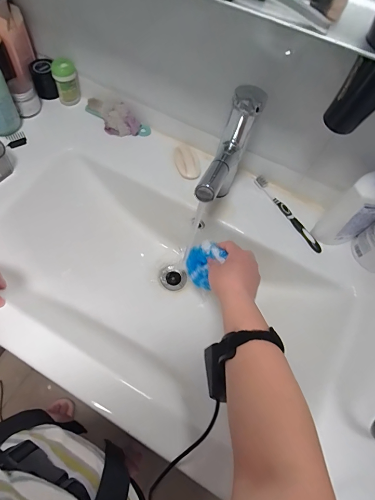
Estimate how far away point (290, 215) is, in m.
0.565
